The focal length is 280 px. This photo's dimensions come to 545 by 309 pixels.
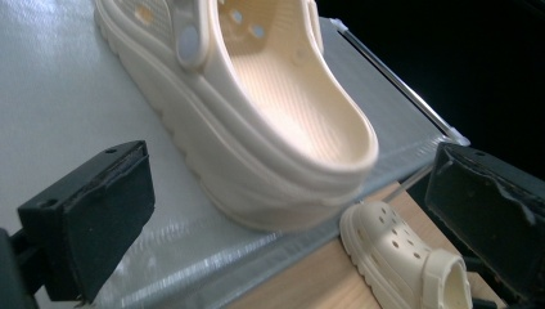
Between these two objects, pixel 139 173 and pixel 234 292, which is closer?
pixel 139 173

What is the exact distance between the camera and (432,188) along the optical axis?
8.6 centimetres

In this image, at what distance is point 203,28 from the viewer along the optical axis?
0.128 meters

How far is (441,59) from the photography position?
0.531 m

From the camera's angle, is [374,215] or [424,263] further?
[374,215]

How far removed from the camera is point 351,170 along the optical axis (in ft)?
0.406

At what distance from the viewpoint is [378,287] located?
378 millimetres

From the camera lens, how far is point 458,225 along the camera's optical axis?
78 millimetres

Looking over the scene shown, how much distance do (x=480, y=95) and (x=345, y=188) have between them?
1.743ft

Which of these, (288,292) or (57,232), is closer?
(57,232)

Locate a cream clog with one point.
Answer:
[257, 116]

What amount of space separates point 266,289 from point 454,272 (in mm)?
240

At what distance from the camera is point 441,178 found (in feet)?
0.269

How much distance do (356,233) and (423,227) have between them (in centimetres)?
21.6

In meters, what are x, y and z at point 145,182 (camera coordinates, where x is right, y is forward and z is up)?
(-0.038, 0.083, -0.008)

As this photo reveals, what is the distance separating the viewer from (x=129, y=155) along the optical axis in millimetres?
77

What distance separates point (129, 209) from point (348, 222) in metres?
0.381

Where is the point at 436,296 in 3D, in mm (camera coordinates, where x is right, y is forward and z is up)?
(193, 325, -167)
